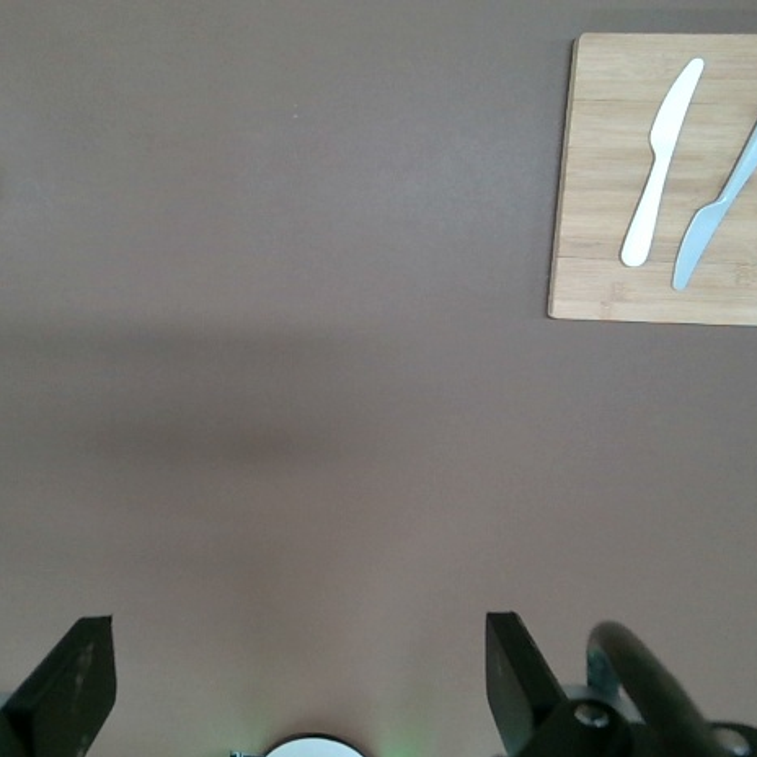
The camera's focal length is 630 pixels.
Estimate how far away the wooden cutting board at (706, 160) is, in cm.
53.1
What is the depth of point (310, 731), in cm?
70.7
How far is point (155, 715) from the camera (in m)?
0.712
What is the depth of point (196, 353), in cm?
61.4
